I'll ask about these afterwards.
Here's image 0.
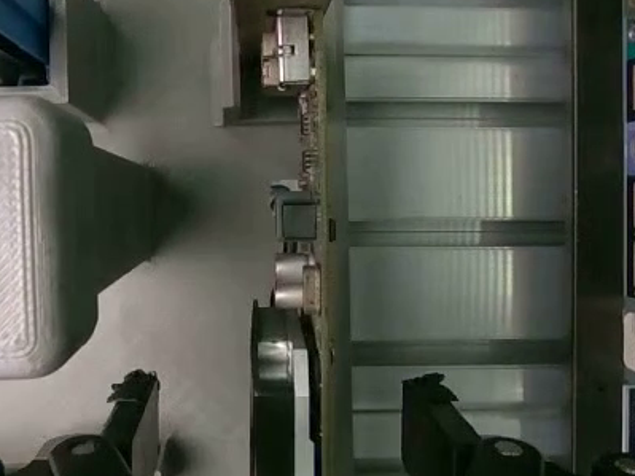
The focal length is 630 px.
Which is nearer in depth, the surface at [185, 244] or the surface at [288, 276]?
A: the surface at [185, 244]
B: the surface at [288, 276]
B
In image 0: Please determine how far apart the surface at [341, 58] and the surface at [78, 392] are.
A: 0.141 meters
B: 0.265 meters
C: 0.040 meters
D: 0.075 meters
A
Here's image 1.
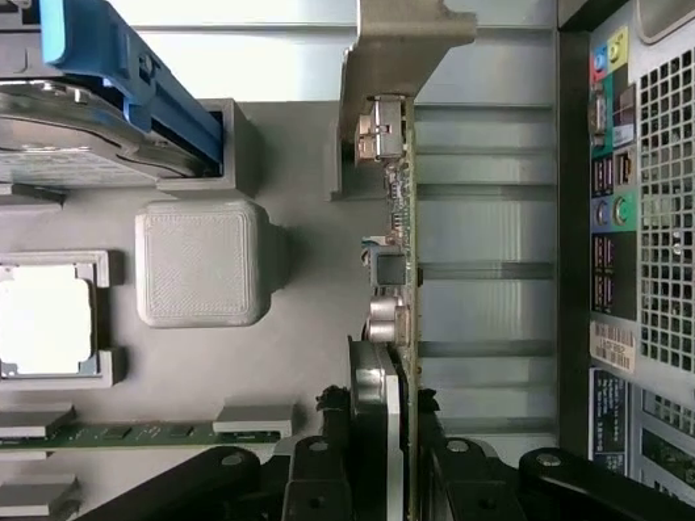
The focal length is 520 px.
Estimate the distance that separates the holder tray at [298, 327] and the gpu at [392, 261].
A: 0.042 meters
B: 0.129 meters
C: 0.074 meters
B
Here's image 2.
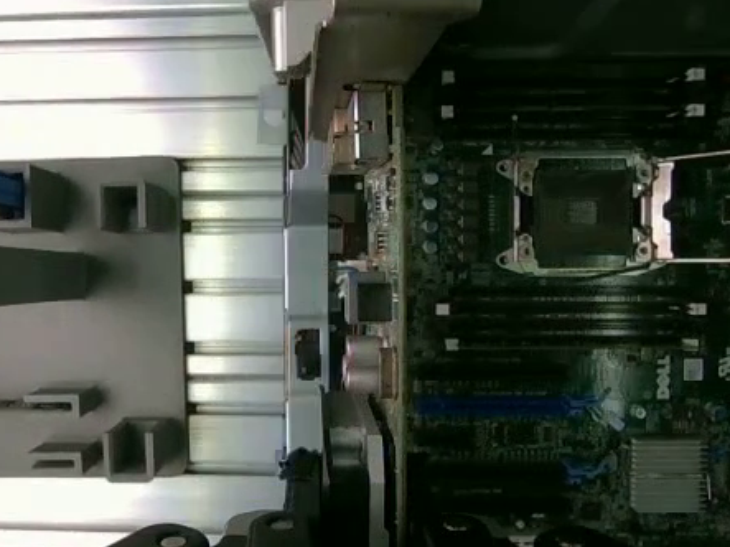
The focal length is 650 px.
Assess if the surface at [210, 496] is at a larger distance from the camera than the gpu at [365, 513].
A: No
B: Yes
B
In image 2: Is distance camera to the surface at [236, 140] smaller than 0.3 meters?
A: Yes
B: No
B
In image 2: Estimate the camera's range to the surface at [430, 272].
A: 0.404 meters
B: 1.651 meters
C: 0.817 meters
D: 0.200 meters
A
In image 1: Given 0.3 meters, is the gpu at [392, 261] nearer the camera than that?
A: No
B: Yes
B
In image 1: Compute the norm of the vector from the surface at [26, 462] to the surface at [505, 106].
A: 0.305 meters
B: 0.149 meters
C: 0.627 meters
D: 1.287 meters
A
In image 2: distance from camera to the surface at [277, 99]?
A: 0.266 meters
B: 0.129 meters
A
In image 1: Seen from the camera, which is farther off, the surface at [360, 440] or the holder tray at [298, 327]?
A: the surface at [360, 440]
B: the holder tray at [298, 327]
B
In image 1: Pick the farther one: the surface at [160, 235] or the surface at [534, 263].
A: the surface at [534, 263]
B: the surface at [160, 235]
A
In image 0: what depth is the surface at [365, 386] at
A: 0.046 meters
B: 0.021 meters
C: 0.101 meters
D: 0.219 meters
D
